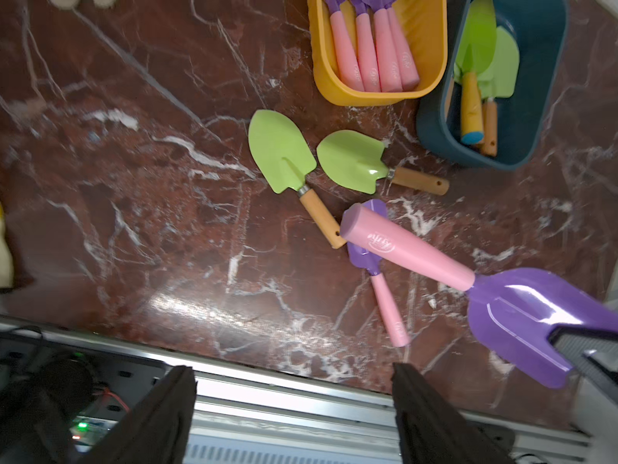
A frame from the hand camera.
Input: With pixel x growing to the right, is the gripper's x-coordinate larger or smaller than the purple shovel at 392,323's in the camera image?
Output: smaller
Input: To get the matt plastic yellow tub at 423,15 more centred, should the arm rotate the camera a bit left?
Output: no
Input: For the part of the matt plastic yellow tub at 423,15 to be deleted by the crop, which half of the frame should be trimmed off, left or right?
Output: right
